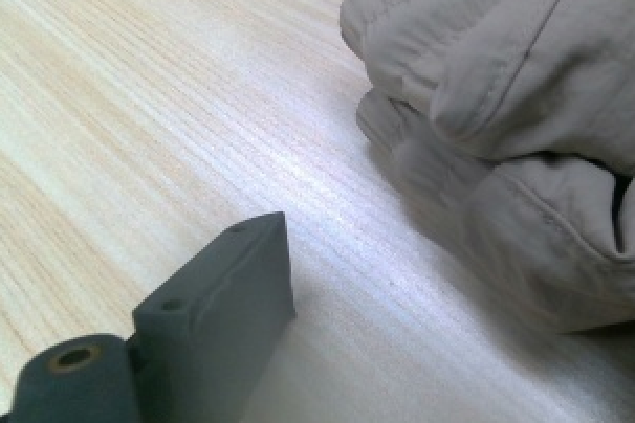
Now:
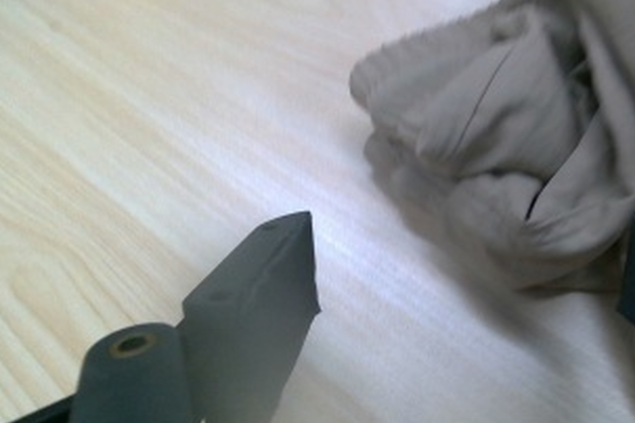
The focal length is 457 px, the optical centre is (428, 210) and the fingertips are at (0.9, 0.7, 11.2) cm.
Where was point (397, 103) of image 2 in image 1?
[404, 46]
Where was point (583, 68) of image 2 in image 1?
out of view
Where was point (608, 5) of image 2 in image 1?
out of view
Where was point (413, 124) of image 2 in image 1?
[428, 76]
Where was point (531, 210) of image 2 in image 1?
[620, 231]
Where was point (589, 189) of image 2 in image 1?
out of view
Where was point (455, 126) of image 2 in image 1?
[493, 80]
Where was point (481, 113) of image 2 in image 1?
[535, 60]
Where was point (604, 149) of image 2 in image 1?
out of view
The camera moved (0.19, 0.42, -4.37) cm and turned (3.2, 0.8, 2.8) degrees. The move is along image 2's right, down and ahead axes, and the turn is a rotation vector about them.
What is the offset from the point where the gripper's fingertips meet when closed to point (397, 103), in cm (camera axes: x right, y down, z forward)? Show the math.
Match in image 1: (404, 46)
Lens distortion: small
Corrected for the turn = (404, 46) rotated by (-3.2, -0.8, -2.8) degrees = (391, 76)
Disparity in y = 76 - 103 = -27 px
Pixels from centre = 76 - 210 = -134 px
Depth = (focal length * move down - pixels from centre * move ahead) / disparity = (457 * 0.42 - (-134) * (-4.37)) / (-27) = (191.94 - 585.58) / (-27) = -393.64 / (-27) = 14.6 cm
Right of the camera = (x - centre x) * depth / focal length = (397 - 428) * 14.6 / 457 = -1.0 cm
Down from the camera = (y - centre y) * depth / focal length = (103 - 210) * 14.6 / 457 = -3.4 cm
Offset = (right, down, depth) - fingertips = (-1.0, -3.4, 14.6) - (0.9, 0.7, 11.2) = (-1.9, -4.1, 3.4) cm
Between the fingers? no
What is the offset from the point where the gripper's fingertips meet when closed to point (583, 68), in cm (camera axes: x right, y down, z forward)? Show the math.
Match in image 1: out of view, so can't triangulate
Estimated depth ~ 14.1 cm
Right of the camera = (x - centre x) * depth / focal length = (583 - 428) * 14.1 / 457 = 4.8 cm
Down from the camera = (y - centre y) * depth / focal length = (68 - 210) * 14.1 / 457 = -4.4 cm
Offset = (right, down, depth) - fingertips = (4.8, -4.4, 14.1) - (0.9, 0.7, 11.2) = (3.9, -5.1, 2.9) cm
Between the fingers? no
